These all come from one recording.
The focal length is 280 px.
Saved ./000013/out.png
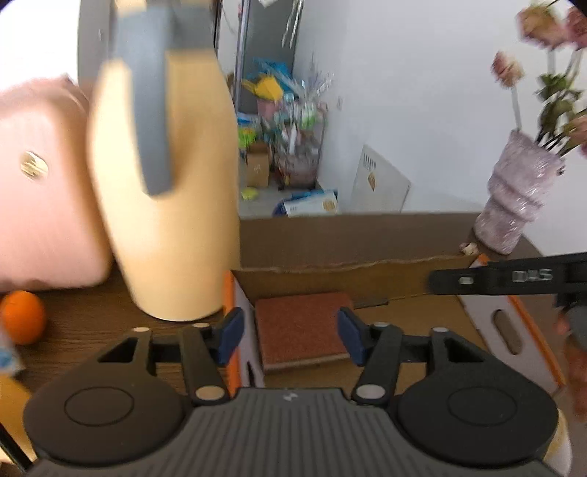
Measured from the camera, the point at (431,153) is 91.3 cm away.
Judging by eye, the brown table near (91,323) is 24.8 cm from the camera.
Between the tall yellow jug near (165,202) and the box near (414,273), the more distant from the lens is the box.
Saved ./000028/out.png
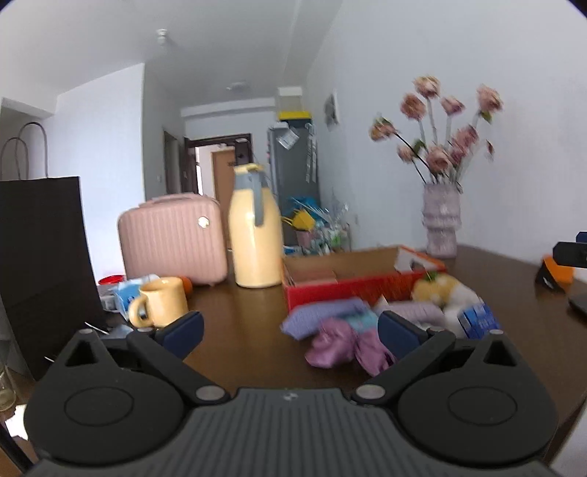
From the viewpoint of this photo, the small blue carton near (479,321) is 30.9 cm away.
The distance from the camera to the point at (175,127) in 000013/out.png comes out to 15.8 cm.
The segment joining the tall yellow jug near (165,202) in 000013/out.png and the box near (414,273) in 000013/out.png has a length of 28.8 cm.
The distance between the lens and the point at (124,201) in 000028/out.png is 255.4 cm.
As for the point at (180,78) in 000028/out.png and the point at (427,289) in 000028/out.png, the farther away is the point at (180,78) in 000028/out.png.
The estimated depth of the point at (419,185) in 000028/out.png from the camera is 125.4 cm.
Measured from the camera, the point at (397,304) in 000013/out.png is 32.9 cm away.
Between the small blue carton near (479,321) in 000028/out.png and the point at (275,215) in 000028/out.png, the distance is 52.8 cm.
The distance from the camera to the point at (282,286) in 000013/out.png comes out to 27.8 cm.
